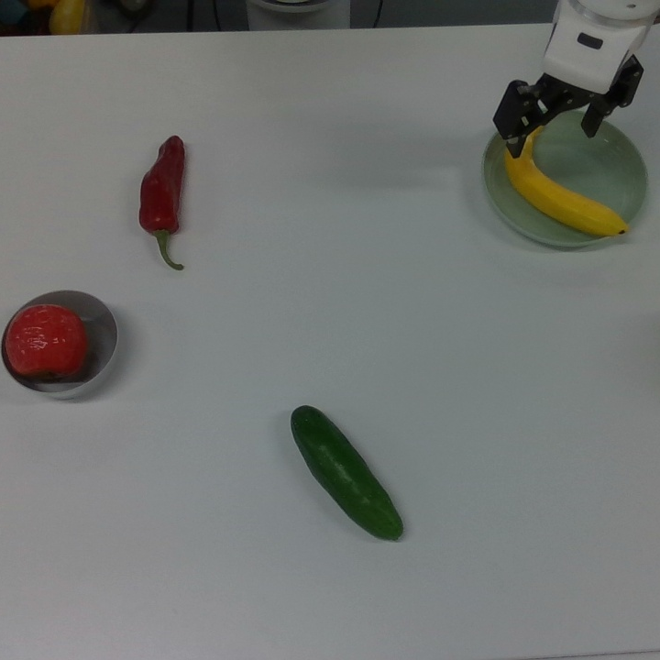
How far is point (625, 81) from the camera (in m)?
0.844
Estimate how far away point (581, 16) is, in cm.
71.4
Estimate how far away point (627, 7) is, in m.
0.694
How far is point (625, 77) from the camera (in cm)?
84.4
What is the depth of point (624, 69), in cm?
83.7
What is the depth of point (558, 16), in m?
0.720
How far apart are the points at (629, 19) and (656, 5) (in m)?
0.027
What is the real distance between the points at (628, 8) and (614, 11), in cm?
1.1
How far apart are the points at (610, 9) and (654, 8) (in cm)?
4.3
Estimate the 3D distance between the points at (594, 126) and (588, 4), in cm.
21.3
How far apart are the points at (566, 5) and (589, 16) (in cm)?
2.4
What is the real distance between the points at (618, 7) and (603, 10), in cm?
1.4
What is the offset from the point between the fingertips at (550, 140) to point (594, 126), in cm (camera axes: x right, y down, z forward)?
4.5, -1.2, -1.4
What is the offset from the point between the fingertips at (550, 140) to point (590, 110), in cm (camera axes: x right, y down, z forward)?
4.1, -3.0, -1.5
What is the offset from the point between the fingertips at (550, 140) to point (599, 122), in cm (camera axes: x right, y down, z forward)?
5.0, -1.6, -1.7
